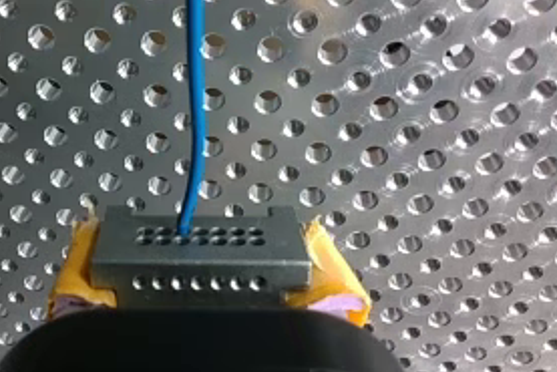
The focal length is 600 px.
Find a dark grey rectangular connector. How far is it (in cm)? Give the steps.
Location: (232, 266)
Edge pixels: (93, 257), (308, 257)
Apparent size = 308 - 93 = 215 px
Real size ≈ 4.0 cm
Depth = focal length × real size / apparent size = 600 × 4.0 / 215 = 11.2 cm
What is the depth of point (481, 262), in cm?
24.4
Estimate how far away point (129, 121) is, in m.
0.228
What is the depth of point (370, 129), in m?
0.217
